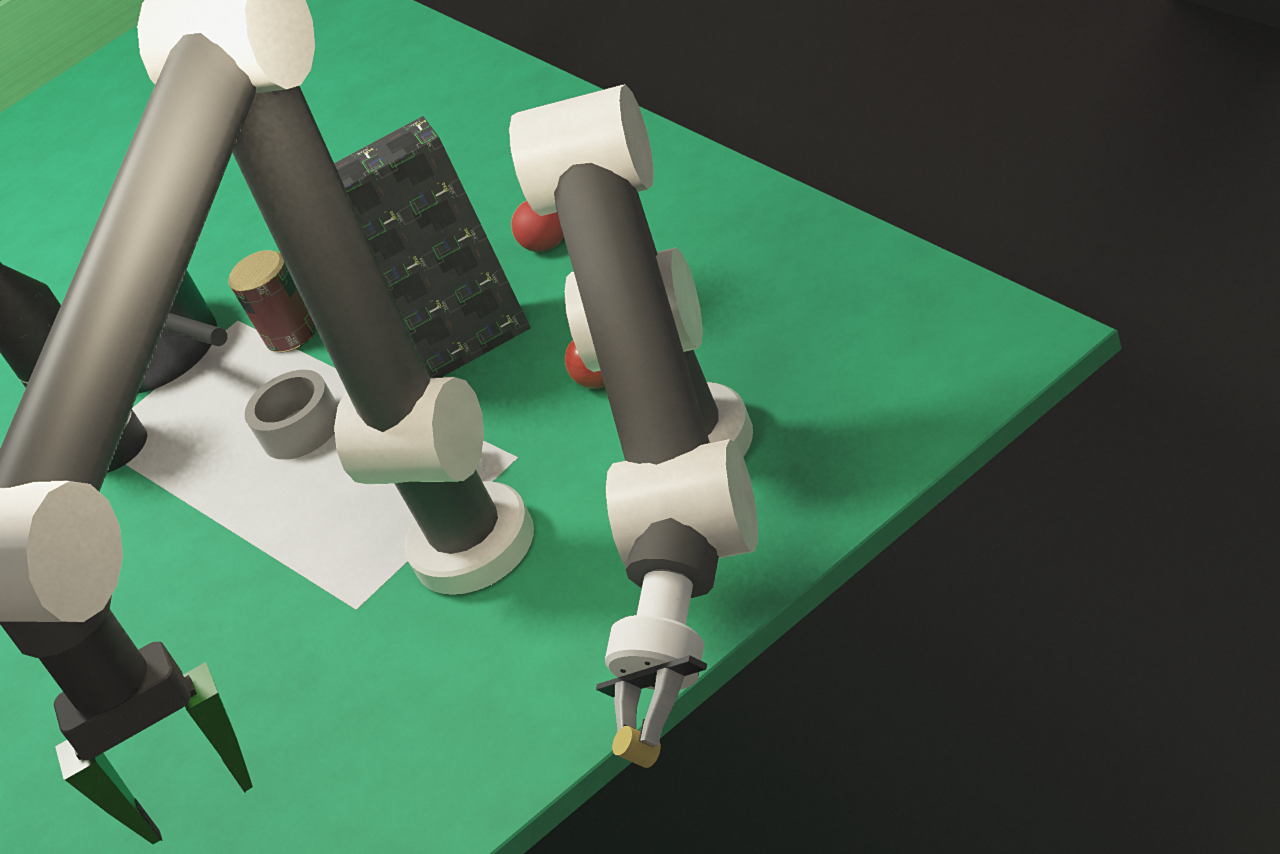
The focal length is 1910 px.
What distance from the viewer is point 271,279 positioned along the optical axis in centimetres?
231.1

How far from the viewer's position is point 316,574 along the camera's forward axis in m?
2.051

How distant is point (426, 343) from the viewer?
2.201 meters

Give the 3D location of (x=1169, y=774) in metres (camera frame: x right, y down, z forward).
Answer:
(0.652, 0.428, 2.356)

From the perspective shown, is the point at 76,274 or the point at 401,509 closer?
the point at 76,274

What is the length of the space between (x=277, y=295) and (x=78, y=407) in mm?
921

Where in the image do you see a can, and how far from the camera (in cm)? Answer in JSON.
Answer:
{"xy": [272, 301], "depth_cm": 232.4}

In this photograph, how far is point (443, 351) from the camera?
2.216 meters

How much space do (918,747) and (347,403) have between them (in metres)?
1.014

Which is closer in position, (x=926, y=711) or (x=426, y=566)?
(x=426, y=566)

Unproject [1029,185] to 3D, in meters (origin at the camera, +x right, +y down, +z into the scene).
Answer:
(0.670, -0.415, 3.290)

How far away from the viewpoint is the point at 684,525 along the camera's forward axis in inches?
64.50

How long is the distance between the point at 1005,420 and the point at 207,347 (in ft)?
3.519

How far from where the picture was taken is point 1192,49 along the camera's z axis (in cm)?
342.0

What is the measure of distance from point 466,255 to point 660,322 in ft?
1.646

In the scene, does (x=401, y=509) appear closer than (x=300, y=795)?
No

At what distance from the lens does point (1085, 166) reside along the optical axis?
327.8cm

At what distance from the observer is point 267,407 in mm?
2253
